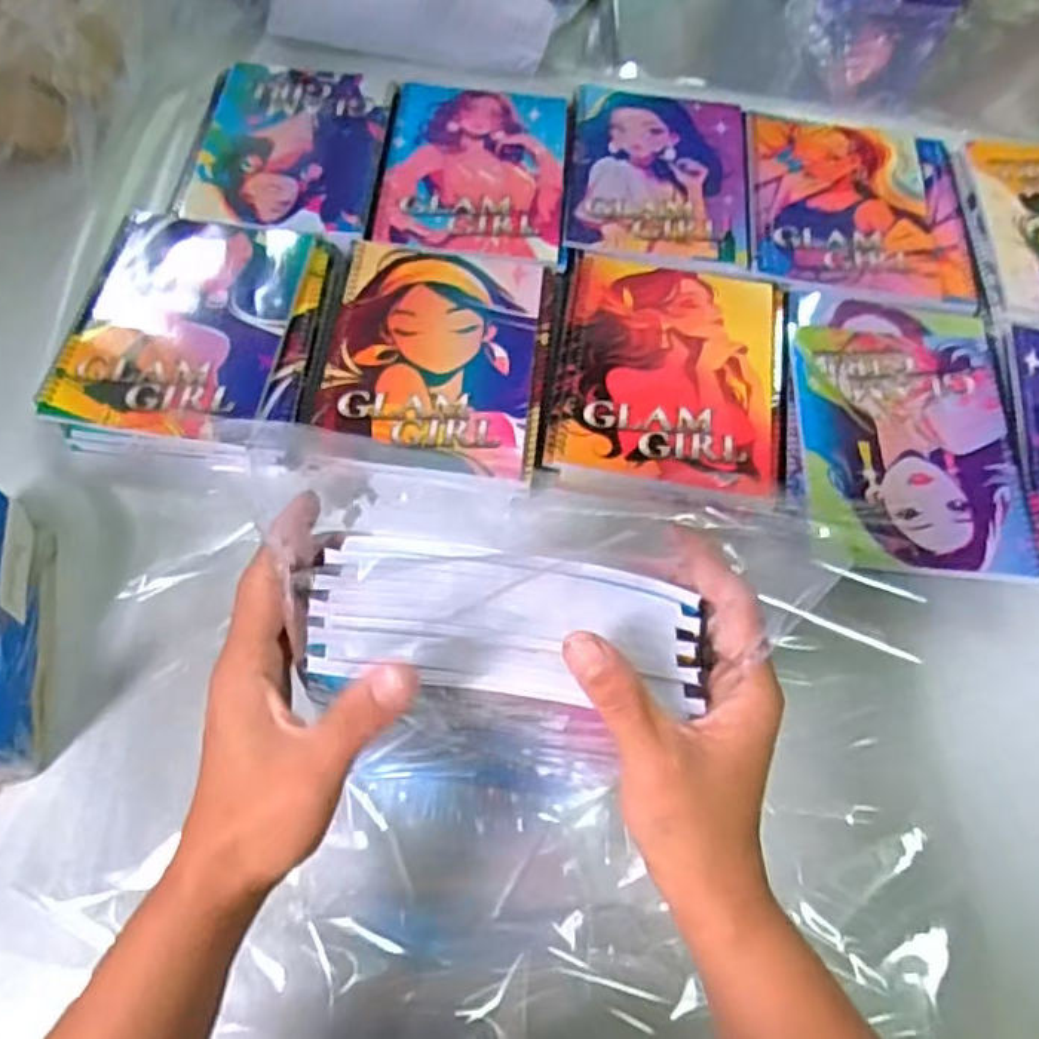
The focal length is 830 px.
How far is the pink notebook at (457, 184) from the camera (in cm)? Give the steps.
Endpoints: (382, 166), (564, 185)
True size ≈ 15.2 cm
Apparent size = sqrt((564 - 382)^2 + (185 - 166)^2) = 183 px
Depth = focal length * true size / apparent size = 830 * 15.2 / 183 = 68.9 cm
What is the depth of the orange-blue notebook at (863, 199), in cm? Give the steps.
Endpoints: (750, 195), (966, 224)
True size ≈ 18.2 cm
Apparent size = sqrt((966 - 750)^2 + (224 - 195)^2) = 218 px
Depth = focal length * true size / apparent size = 830 * 18.2 / 218 = 69.3 cm
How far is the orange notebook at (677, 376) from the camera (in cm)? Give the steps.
Endpoints: (663, 267), (663, 482)
True size ≈ 15.8 cm
Apparent size = 482 - 267 = 215 px
Depth = focal length * true size / apparent size = 830 * 15.8 / 215 = 61.0 cm
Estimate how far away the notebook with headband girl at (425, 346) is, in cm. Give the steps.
Endpoints: (324, 346), (537, 372)
True size ≈ 15.7 cm
Apparent size = sqrt((537 - 324)^2 + (372 - 346)^2) = 215 px
Depth = focal length * true size / apparent size = 830 * 15.7 / 215 = 60.6 cm
